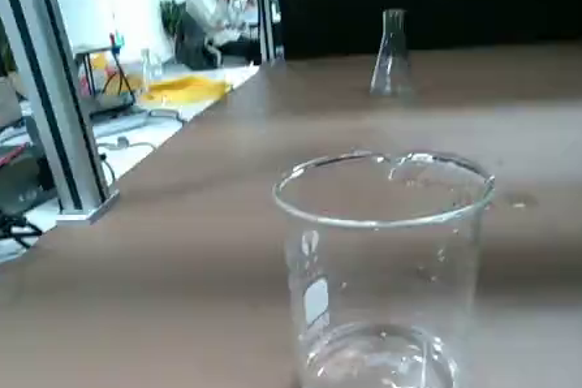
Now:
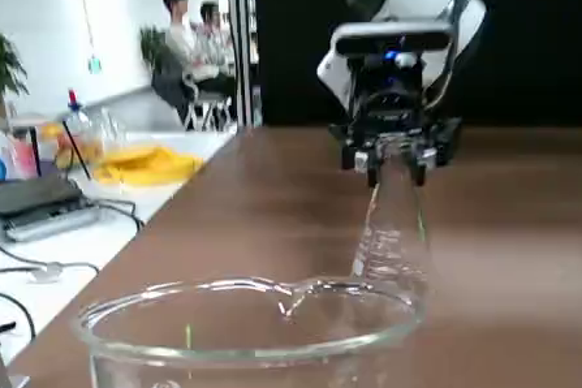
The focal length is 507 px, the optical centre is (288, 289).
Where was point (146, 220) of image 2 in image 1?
[189, 119]
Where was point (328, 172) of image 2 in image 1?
[345, 88]
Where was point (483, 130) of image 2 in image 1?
[490, 51]
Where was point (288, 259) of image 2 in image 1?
[310, 132]
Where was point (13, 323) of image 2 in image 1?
hidden
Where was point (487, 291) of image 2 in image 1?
[474, 138]
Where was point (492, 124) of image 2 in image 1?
[500, 46]
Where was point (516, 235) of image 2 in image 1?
[505, 108]
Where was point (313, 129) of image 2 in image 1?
[331, 61]
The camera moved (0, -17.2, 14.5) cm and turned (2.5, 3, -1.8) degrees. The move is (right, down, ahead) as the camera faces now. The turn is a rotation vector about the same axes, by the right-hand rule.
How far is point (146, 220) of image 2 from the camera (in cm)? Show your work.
In image 1: (189, 119)
Lens distortion: small
Corrected for the turn = (189, 119) rotated by (-2.5, -3, 1.8) degrees = (168, 138)
Disparity in y = 138 - 220 = -82 px
Pixels from centre = 138 - 289 = -151 px
Depth = (focal length * move down - pixels from centre * move ahead) / disparity = (507 * (-17.2) - (-151) * 14.5) / (-82) = (-8720.4 - (-2189.5)) / (-82) = -6530.9 / (-82) = 79.6 cm
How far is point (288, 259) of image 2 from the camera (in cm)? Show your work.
In image 1: (310, 132)
Lens distortion: small
Corrected for the turn = (310, 132) rotated by (-2.5, -3, 1.8) degrees = (288, 156)
Disparity in y = 156 - 259 = -103 px
Pixels from centre = 156 - 289 = -133 px
Depth = (focal length * move down - pixels from centre * move ahead) / disparity = (507 * (-17.2) - (-133) * 14.5) / (-103) = (-8720.4 - (-1928.5)) / (-103) = -6791.9 / (-103) = 65.9 cm
